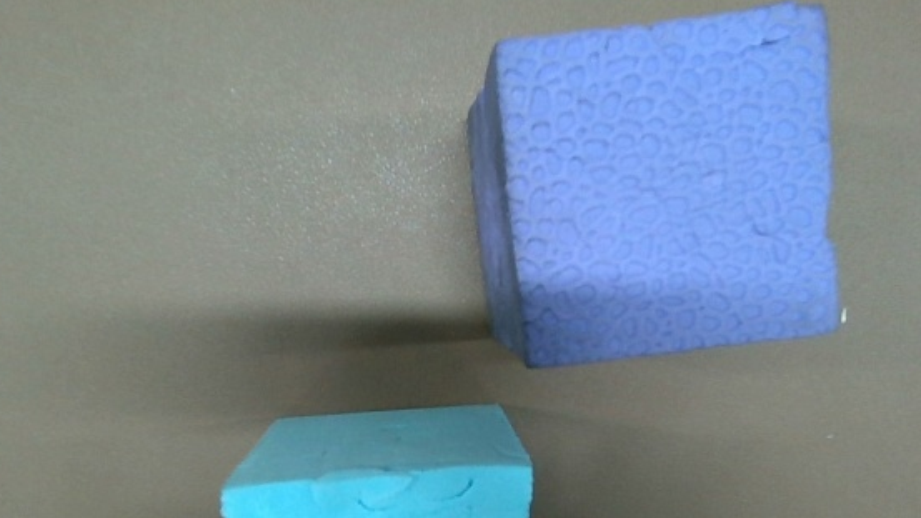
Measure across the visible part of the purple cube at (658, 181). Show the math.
Actual size ≈ 5.7 cm
Opposite edges: (639, 25), (679, 349)
Apparent size = √((679 − 639)² + (349 − 25)²) = 326 px
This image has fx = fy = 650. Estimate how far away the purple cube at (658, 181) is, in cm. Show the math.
Distance = focal length × actual size ÷ apparent size = 650 × 5.7 ÷ 326 = 11.4 cm
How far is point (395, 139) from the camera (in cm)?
16.9
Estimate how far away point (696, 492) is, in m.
0.184
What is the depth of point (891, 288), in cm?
17.8
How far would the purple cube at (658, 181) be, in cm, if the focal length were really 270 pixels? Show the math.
Distance = focal length × actual size ÷ apparent size = 270 × 5.7 ÷ 326 = 4.7 cm
